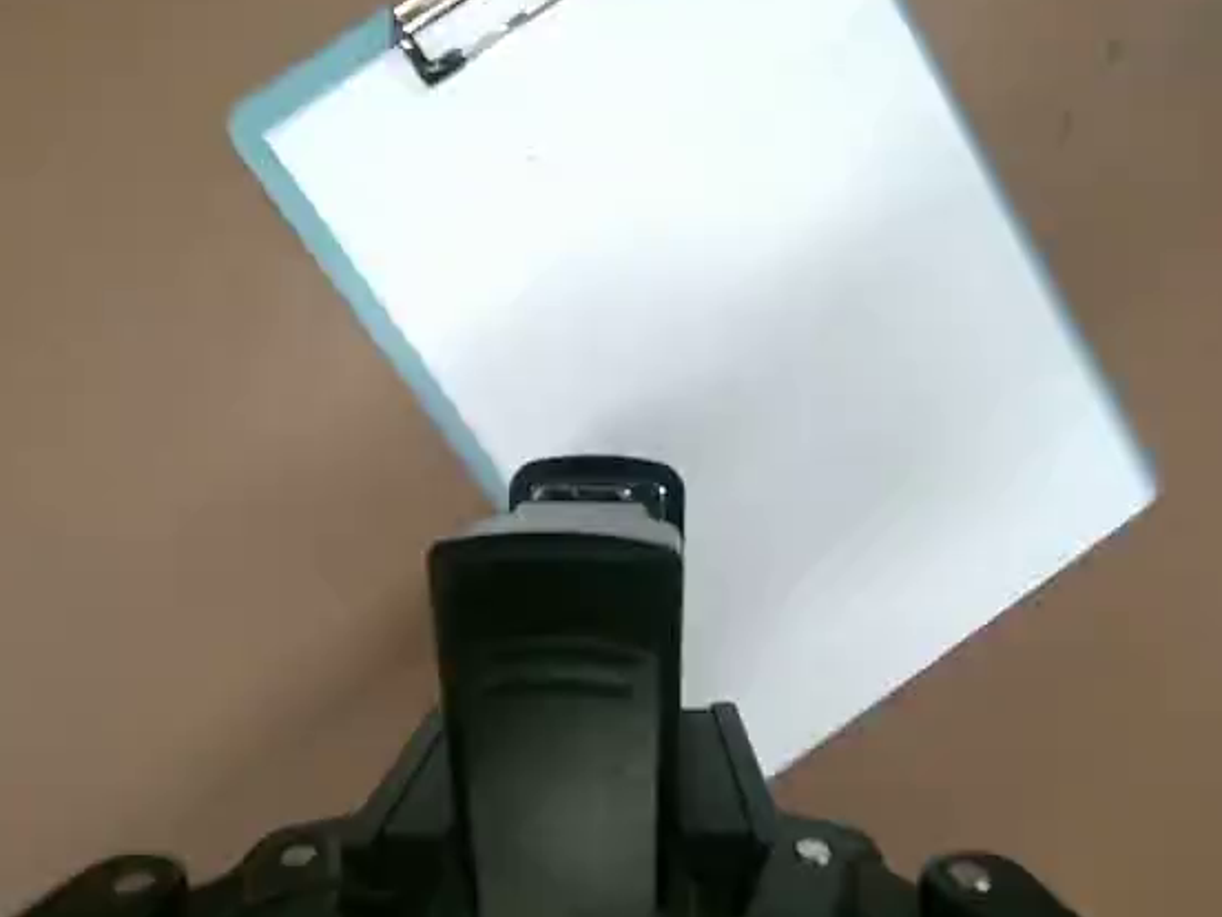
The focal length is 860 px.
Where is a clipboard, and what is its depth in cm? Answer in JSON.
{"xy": [959, 455], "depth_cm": 33.2}
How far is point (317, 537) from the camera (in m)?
0.30
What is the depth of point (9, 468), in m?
0.29
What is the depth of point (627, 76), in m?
0.29
